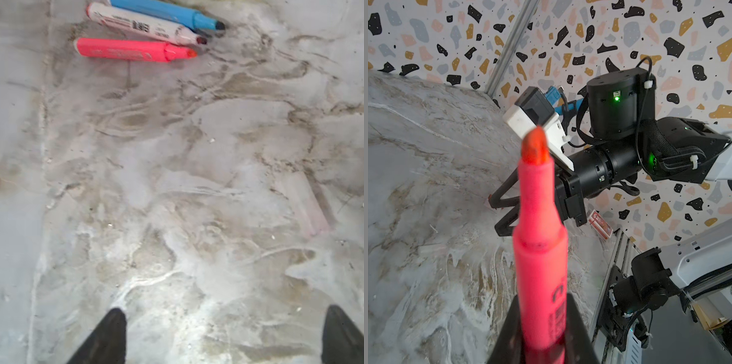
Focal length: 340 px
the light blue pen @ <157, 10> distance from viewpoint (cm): 27
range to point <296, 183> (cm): 21
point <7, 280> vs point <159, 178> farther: point <7, 280>
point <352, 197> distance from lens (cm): 19
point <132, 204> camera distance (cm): 26
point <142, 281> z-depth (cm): 25
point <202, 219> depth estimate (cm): 24
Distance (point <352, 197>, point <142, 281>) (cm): 15
